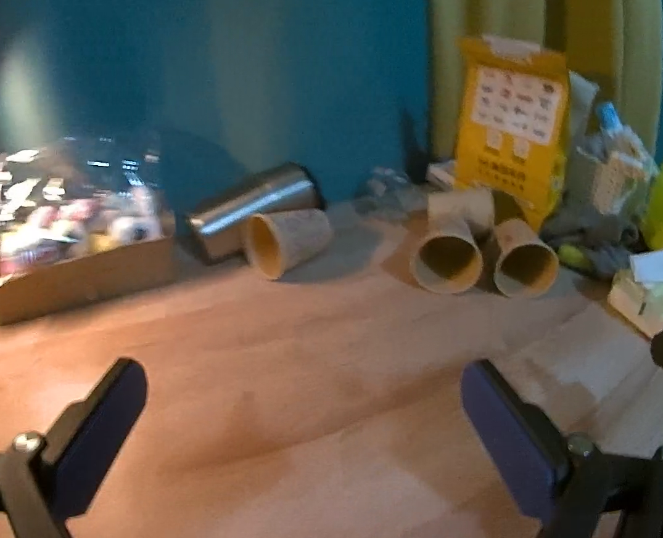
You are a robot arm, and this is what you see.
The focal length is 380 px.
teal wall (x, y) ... (179, 13)
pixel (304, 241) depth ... 414 millimetres
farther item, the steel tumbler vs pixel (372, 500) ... The steel tumbler
